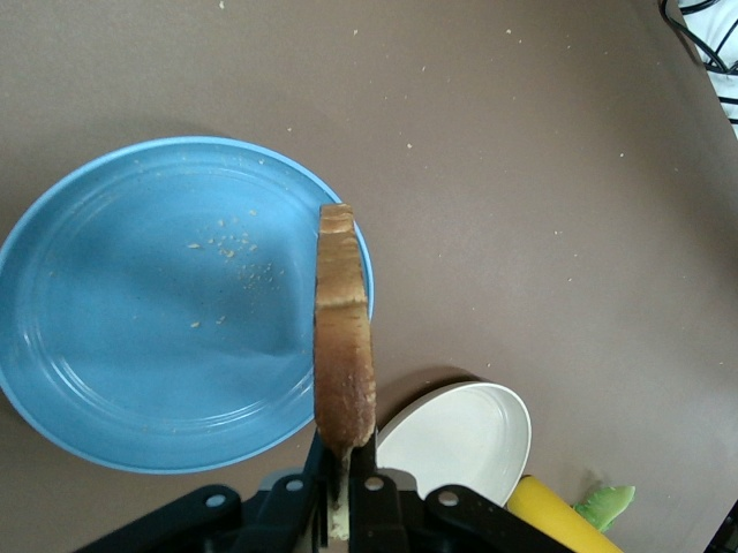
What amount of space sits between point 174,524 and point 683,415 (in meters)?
0.81

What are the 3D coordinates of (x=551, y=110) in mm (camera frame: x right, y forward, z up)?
(145, 360, 139)

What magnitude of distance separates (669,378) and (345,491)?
25.79 inches

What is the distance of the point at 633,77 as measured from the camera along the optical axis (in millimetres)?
394

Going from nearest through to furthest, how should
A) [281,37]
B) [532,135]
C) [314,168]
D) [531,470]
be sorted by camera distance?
[281,37], [314,168], [532,135], [531,470]

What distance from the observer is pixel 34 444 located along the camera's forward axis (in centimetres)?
25.4

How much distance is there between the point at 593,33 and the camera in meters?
0.35

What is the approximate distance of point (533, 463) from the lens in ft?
1.72

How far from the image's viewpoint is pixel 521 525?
0.325 ft

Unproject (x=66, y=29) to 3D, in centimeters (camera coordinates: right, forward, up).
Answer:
(-14.0, 20.3, 11.6)

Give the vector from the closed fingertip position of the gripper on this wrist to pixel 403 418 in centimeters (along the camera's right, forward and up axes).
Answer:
(3.5, 19.8, -4.9)

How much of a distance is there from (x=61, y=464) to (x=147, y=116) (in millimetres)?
210

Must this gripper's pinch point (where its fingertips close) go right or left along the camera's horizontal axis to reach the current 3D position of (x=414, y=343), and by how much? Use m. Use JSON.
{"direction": "right", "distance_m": 0.045}

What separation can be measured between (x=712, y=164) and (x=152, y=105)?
22.25 inches

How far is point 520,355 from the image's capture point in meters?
0.45

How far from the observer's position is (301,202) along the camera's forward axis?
267mm

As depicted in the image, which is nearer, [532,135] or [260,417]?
[260,417]

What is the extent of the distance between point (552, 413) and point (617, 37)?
380 mm

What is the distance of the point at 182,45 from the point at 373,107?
11.5 centimetres

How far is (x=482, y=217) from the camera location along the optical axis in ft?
1.18

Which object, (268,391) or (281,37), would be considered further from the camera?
(268,391)

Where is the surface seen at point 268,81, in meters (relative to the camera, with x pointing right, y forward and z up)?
(-0.059, 0.251, 0.113)

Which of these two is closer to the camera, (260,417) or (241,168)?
(241,168)

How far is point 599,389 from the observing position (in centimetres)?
54.0

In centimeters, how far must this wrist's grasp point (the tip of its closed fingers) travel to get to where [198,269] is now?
14.8

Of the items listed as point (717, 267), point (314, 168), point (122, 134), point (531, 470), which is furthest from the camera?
point (717, 267)

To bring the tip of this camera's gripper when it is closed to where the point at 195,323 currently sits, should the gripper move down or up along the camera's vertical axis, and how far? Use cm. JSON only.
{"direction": "up", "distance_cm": 3.7}
